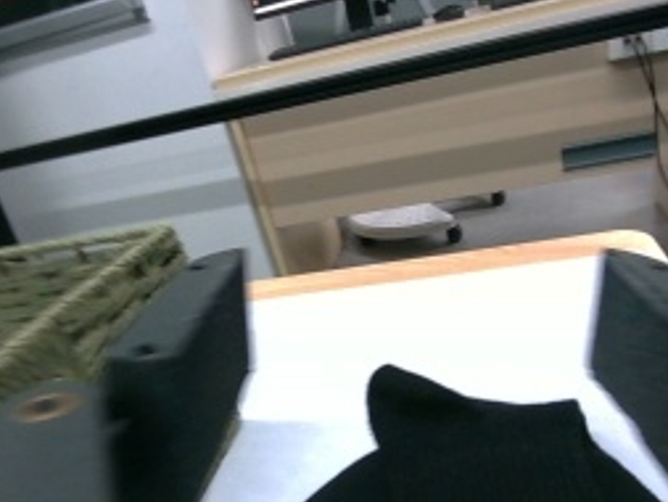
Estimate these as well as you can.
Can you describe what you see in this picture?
Between two dark gripper jaws, a black piece of fabric lies on a white tabletop with a wooden edge, with a woven basket to the left and a desk in the background.
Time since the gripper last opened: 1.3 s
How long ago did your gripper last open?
1.3 seconds ago
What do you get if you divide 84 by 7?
12
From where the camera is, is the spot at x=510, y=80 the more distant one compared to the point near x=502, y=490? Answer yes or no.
yes
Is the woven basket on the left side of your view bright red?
No, the woven basket is a greenish tan colour.
